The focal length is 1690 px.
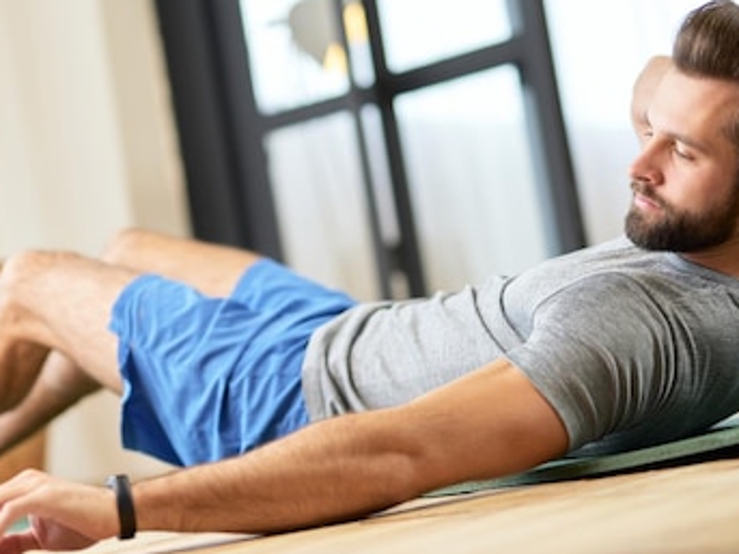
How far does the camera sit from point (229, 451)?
7.66ft

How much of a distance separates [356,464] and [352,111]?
2874 millimetres

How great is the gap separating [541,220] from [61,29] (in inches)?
55.9

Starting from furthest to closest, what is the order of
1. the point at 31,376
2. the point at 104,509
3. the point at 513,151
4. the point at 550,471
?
1. the point at 513,151
2. the point at 31,376
3. the point at 550,471
4. the point at 104,509

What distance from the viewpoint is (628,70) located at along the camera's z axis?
16.9ft

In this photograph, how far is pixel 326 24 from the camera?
456 cm

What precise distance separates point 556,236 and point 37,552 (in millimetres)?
2291

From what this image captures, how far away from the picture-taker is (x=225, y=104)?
4.78 m

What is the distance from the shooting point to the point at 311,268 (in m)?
4.66

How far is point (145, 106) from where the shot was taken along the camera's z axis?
4720 millimetres

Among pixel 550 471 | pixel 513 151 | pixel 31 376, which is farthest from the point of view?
pixel 513 151

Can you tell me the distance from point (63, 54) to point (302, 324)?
8.11 ft

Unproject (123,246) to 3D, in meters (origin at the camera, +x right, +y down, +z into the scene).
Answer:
(-0.43, -0.05, 2.93)

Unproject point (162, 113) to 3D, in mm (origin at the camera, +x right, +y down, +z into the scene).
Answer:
(-584, -462, 4764)

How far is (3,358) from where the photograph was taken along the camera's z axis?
2.71 m

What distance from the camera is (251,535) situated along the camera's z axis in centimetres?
179

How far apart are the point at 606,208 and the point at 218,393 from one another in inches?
113

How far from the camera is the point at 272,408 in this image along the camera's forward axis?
2.21 meters

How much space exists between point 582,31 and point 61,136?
4.90 ft

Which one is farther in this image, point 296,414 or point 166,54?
point 166,54

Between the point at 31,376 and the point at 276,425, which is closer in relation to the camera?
the point at 276,425

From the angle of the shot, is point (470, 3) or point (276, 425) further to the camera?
point (470, 3)

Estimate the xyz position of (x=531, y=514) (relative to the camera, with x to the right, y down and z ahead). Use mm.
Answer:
(148, 217, 1554)
